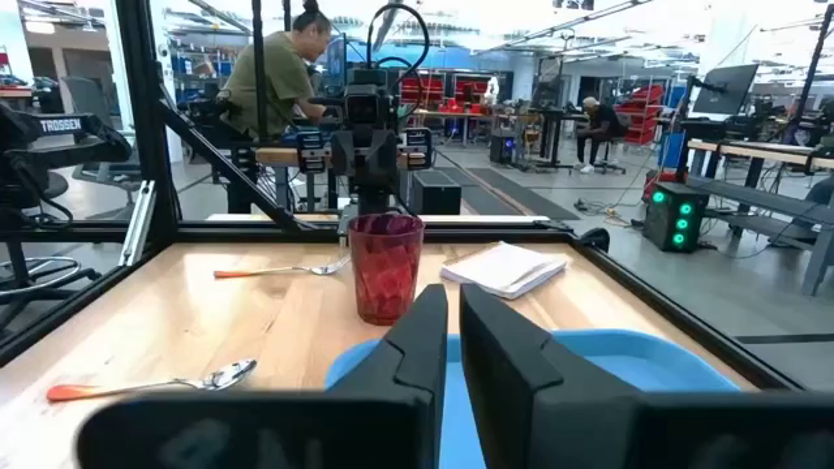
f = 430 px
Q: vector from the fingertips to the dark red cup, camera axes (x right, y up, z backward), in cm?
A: [-5.0, -2.8, -37.3]
